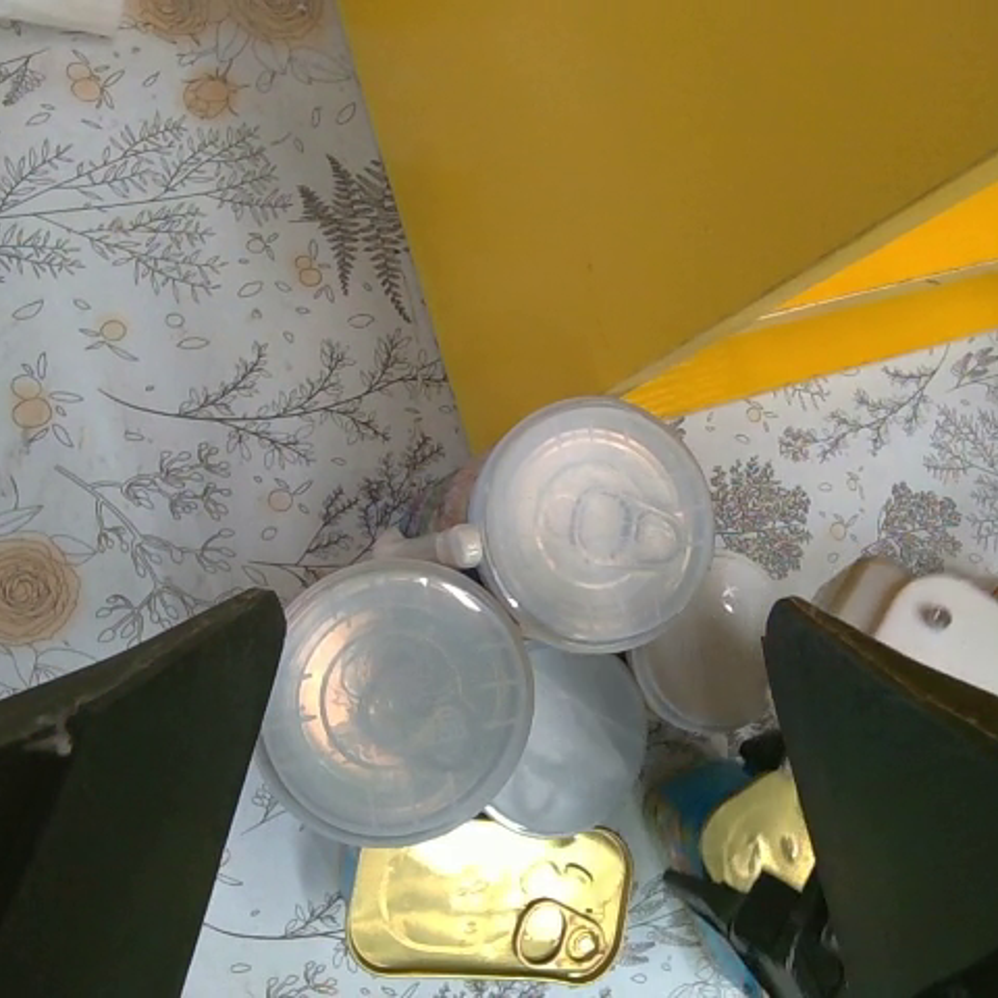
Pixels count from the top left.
**From where this photo was taken, how far away is the gold rectangular tin at (483,899) in metres? Tell me briefly.**
0.279 m or so.

**Where does the gold rectangular tin at (483,899) sit, left or right, with respect to the gripper? Tell me briefly.**
The gold rectangular tin at (483,899)? left.

